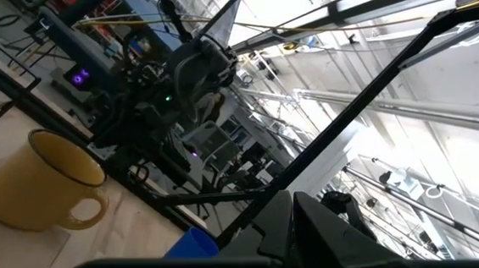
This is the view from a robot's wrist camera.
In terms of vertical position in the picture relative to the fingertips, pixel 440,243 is further down.
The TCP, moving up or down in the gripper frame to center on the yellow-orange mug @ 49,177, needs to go 7 centimeters down.
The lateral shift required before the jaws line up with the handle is 26 centimeters left.
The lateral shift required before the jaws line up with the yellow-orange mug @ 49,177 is 25 centimeters left.
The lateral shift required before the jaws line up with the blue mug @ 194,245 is 15 centimeters left.
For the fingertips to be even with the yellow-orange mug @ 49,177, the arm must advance 18 centimeters.
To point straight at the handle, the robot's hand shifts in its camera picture down.
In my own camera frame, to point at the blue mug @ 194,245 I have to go down.
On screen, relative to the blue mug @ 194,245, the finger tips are higher.
